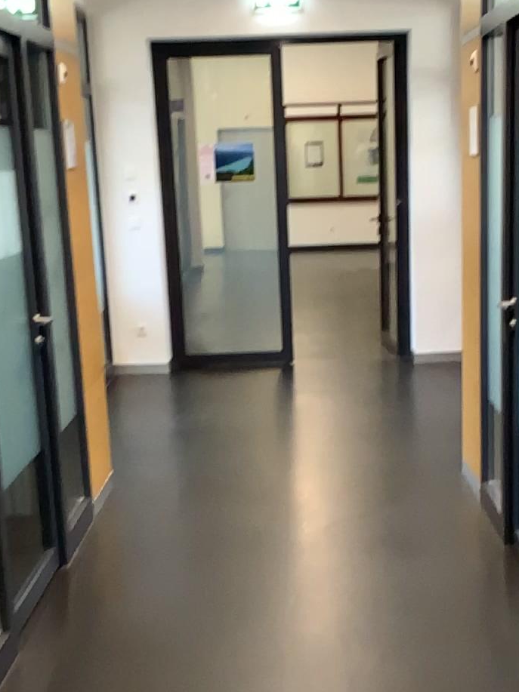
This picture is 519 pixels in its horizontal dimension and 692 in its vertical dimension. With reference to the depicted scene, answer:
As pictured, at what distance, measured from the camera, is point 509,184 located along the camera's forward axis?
4785mm

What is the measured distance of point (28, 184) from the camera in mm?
4828

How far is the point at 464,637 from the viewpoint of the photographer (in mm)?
3966

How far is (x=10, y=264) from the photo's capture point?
459 cm
